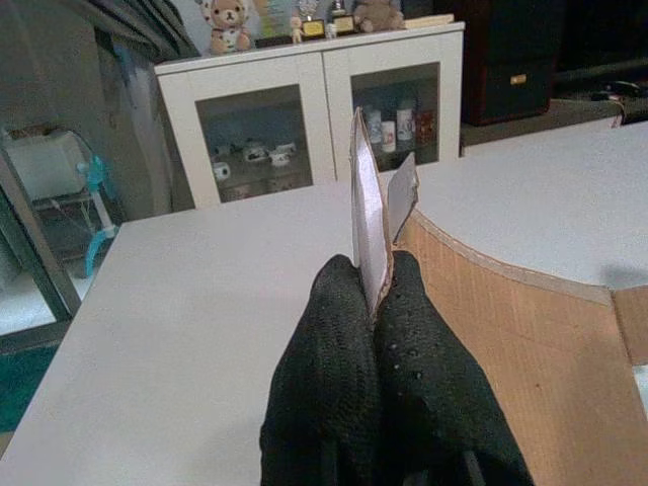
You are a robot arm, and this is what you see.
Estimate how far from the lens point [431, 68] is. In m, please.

The z-distance from the camera to point [431, 68] is 1.034 m.

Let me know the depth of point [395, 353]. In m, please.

In camera coordinates, point [395, 353] has a depth of 0.063 m.

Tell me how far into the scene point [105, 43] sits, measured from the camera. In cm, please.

Point [105, 43] has a depth from the camera of 113.4 cm.

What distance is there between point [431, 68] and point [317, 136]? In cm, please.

Straight-line distance, point [431, 68] to point [317, 136]: 33.4 cm.

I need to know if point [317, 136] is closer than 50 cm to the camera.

no

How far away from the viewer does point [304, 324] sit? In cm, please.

Point [304, 324] lies at roughly 7.1 cm from the camera.

